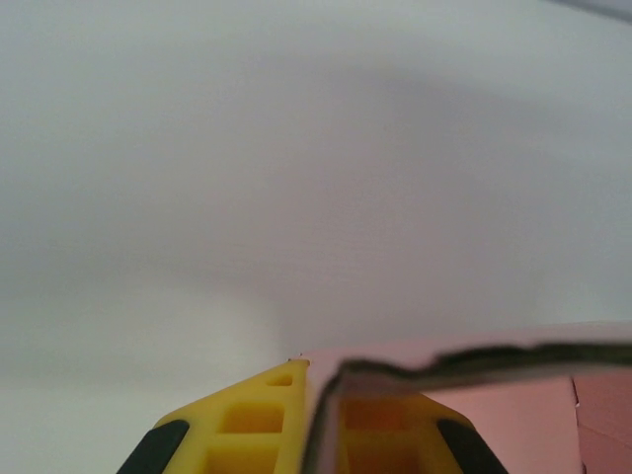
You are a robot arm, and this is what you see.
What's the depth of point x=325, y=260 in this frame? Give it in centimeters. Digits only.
23.2
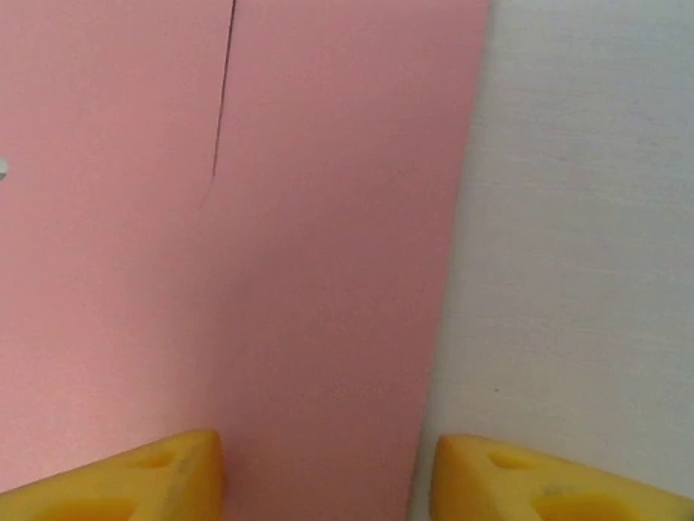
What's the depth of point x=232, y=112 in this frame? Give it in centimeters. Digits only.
8.9
